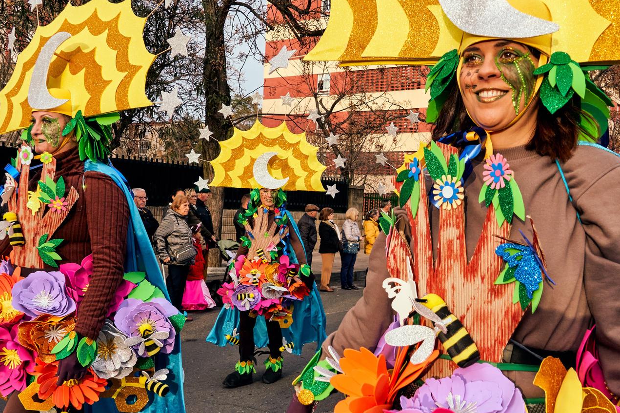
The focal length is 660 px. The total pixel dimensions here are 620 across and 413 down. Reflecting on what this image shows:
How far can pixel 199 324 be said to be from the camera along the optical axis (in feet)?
32.0

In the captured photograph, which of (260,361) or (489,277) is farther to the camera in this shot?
(260,361)

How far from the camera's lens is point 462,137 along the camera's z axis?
1.81 metres

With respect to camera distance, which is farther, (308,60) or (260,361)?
(260,361)

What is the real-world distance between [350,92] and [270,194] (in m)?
10.4

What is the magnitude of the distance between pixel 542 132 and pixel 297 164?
5.58 m

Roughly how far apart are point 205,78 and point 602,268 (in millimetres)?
11772

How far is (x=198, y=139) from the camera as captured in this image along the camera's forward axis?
676 inches

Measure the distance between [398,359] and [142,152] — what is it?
83.9 feet

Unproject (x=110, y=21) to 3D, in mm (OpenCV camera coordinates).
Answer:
(-1005, -934, 3487)

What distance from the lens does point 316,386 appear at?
1767mm

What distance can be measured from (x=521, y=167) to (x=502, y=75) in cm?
25

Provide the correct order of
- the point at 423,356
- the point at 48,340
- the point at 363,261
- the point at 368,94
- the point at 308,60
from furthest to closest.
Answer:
the point at 363,261 > the point at 368,94 > the point at 48,340 > the point at 308,60 > the point at 423,356

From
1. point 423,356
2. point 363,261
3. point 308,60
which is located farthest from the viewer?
point 363,261

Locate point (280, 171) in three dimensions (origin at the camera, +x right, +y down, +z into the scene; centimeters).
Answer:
(-31, -37, 715)

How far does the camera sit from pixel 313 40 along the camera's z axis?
43.1ft

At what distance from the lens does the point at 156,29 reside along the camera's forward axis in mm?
11917

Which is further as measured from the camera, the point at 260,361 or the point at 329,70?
the point at 329,70

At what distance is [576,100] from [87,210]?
2140mm

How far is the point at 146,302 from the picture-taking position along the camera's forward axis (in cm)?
301

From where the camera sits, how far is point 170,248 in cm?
965

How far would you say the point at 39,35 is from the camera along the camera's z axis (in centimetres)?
363

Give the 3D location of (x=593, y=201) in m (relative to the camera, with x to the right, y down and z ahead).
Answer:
(0.68, -0.01, 1.54)
